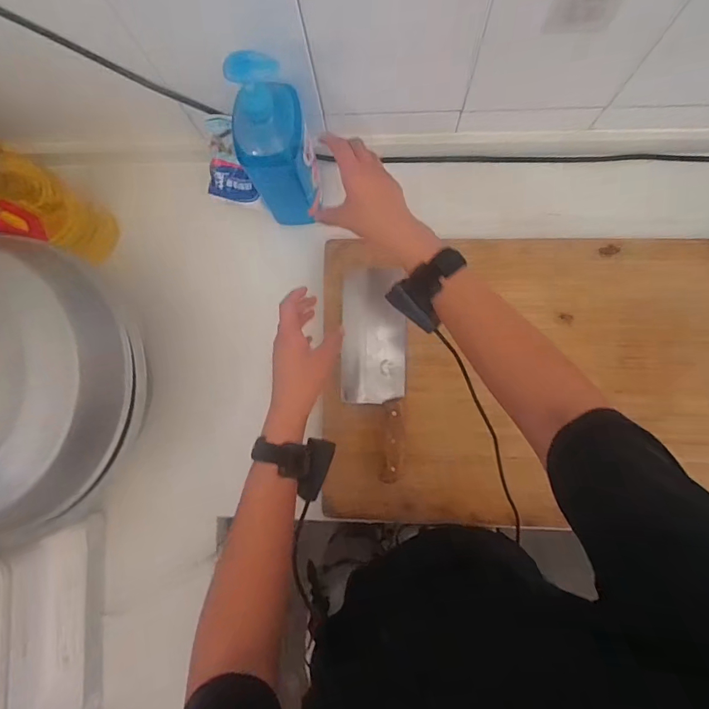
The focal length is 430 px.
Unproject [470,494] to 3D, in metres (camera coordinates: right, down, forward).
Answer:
(0.170, 0.205, 0.631)

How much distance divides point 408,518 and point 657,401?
17.13 inches

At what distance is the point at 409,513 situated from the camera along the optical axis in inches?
26.24

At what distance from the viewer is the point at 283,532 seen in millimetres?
440

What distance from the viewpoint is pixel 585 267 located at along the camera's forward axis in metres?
0.666

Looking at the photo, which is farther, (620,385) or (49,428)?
(620,385)

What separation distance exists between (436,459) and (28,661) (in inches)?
25.20

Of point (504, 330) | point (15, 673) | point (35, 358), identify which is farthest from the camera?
point (15, 673)

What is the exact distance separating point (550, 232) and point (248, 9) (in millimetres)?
743

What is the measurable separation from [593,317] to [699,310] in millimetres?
219

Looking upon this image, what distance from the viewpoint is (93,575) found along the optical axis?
2.178ft

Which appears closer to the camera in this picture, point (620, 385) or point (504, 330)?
point (504, 330)

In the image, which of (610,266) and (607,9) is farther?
(610,266)

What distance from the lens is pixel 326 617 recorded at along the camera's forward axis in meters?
0.593

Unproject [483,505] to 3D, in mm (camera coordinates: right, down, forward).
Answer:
(187, 219, 625)

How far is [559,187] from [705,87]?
0.885ft

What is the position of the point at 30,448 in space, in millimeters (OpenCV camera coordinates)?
(-352, 103, 468)

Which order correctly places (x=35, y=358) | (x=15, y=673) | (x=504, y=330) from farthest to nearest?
1. (x=15, y=673)
2. (x=35, y=358)
3. (x=504, y=330)

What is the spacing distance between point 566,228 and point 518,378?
0.698 m

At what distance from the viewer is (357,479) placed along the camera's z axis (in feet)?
2.228

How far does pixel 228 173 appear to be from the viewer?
678 millimetres

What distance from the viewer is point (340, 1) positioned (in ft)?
1.653

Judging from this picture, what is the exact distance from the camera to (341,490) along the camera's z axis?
0.677 m
